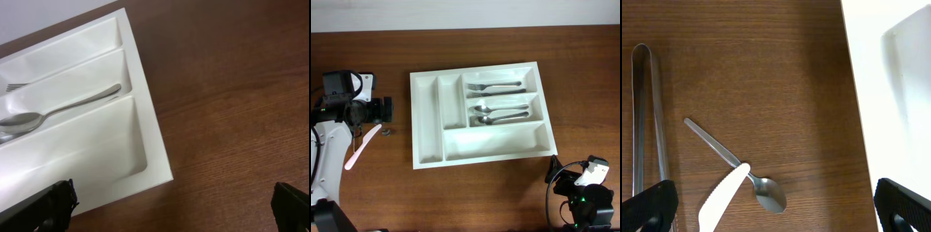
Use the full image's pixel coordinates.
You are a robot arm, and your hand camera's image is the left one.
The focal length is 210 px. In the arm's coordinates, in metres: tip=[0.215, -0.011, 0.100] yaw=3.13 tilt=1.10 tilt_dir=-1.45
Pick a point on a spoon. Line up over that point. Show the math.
Spoon: at (51, 113)
Spot straight below the gripper: (202, 231)
Gap right in the image: about -0.220 m
Gap up in the image: about 0.166 m
Image right, in the arm's axes = (cos(yaw), sin(yaw)) = (cos(3.13), sin(3.13)) = (-1.000, 0.012)
Image up, in the arm's axes = (-sin(yaw), cos(yaw)) = (-0.012, -1.000)
Move = gap right * image right + gap up * image up = -0.220 * (-1.000, 0.012) + 0.166 * (-0.012, -1.000) = (0.218, -0.169) m
New position = tip + move = (0.215, -0.011) + (0.218, -0.169) = (0.433, -0.180) m
Distance to move = sqrt(0.218^2 + (-0.169)^2) = 0.276 m
Lined up already (within 0.02 m)? 0.276 >= 0.02, so no
